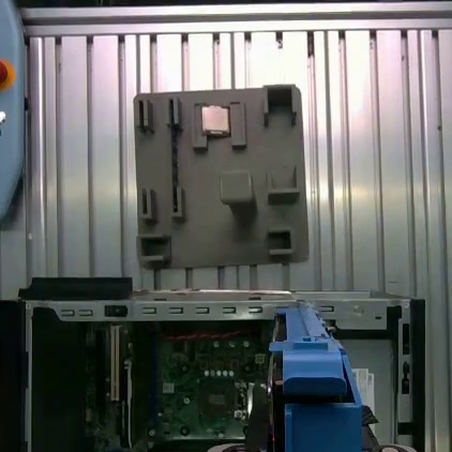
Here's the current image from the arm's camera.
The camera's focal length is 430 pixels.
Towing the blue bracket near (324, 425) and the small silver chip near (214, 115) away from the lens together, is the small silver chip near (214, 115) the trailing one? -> no
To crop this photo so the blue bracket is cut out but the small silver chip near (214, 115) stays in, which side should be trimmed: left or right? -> right
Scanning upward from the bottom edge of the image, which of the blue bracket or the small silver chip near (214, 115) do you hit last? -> the small silver chip
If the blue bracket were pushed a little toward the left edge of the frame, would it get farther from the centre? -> no
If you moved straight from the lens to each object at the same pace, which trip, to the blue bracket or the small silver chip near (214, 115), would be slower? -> the small silver chip
